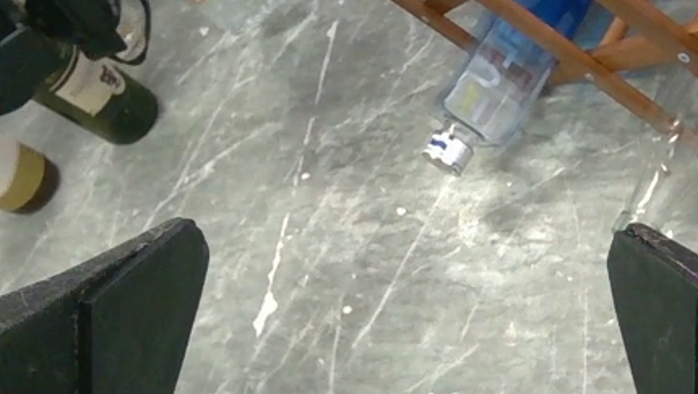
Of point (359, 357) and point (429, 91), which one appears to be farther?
point (429, 91)

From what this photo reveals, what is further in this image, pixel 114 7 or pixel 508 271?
pixel 508 271

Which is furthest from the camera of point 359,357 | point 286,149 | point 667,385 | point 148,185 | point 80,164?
point 80,164

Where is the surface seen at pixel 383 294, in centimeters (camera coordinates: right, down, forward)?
(3.1, 8.0, 59.2)

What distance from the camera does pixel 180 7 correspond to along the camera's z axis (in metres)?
0.864

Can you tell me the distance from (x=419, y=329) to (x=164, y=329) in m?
0.446

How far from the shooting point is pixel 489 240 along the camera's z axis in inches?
22.15

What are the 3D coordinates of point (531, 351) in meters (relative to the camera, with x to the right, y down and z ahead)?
(0.136, 0.114, 0.516)

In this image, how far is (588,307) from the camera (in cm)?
50.6

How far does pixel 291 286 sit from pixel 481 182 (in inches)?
7.57

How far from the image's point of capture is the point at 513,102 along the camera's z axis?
51.1 centimetres

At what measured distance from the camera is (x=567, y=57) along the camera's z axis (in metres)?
0.472

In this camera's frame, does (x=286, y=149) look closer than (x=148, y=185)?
Yes

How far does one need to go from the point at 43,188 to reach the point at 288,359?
0.388 meters

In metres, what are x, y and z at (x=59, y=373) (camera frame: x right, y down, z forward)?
(-0.038, 0.023, 0.100)

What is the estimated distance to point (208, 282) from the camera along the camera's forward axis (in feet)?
2.249

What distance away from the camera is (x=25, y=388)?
93mm

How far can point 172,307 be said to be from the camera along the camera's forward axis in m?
0.139

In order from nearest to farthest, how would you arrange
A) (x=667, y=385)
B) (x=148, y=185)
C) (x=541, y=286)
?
(x=667, y=385) < (x=541, y=286) < (x=148, y=185)

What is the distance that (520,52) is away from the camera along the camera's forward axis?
0.512 metres

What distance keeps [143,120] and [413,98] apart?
318 millimetres

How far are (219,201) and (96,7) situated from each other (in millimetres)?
279

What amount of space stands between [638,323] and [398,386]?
17.59 inches
